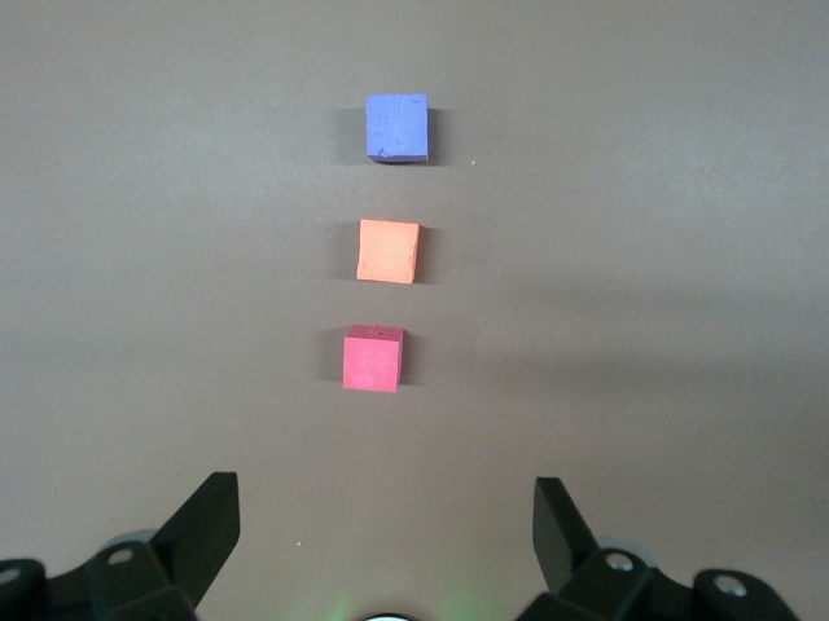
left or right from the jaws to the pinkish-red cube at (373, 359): left
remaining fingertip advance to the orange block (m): 0.367
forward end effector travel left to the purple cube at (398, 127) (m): 0.354
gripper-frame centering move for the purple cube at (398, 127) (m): left 0.010, then up 0.220
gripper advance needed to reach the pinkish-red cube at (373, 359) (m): 0.381
